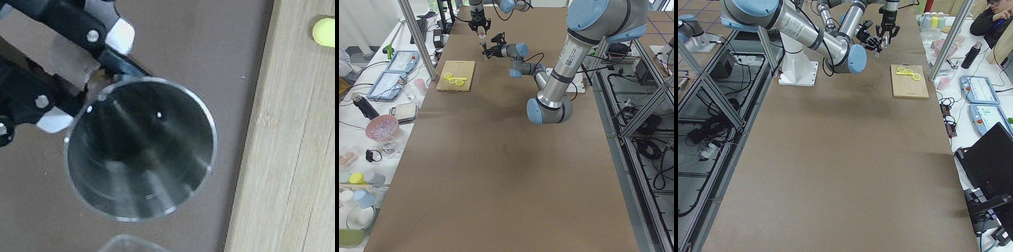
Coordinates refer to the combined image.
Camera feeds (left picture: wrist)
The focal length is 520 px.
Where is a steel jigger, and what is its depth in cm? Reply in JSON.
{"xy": [141, 150], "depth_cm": 18.8}
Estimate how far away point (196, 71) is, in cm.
45.0
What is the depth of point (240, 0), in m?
0.436
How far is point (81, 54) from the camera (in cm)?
21.3
